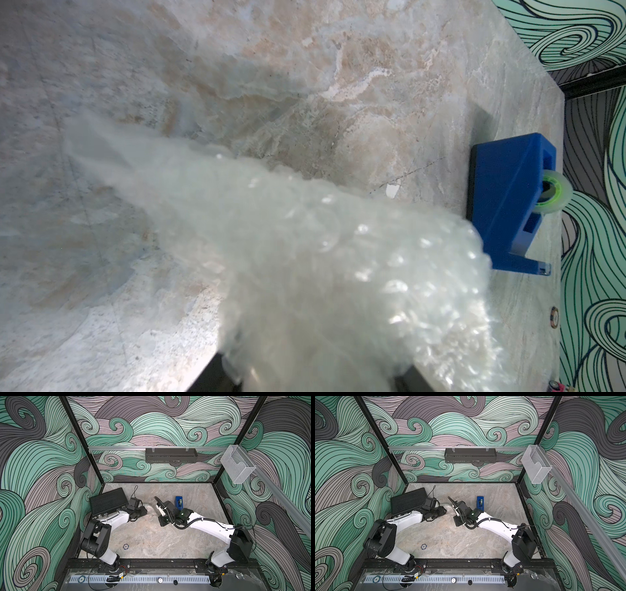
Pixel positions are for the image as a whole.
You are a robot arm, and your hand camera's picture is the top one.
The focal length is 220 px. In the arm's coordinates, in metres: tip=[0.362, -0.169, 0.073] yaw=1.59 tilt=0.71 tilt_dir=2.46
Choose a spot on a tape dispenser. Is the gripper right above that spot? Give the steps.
Tape dispenser: pixel (508, 204)
Spot straight below the gripper: (263, 282)
Gap right in the picture ≈ 0.285 m
Gap up in the picture ≈ 0.054 m
Picture right, in the arm's axes = (cos(yaw), sin(yaw)) = (cos(1.59), sin(1.59)) = (-0.019, 1.000)
Picture up, in the arm's axes = (-sin(yaw), cos(yaw)) = (-1.000, -0.019)
Move = gap right × picture right + gap up × picture up = 0.285 × (-0.019, 1.000) + 0.054 × (-1.000, -0.019) = (-0.059, 0.284) m
Target = tip + move = (0.362, -0.169) + (-0.059, 0.284) = (0.303, 0.115) m
Distance to move = √((-0.059)² + 0.284²) = 0.290 m
Lined up (within 0.02 m)? 0.290 ≥ 0.02, so no
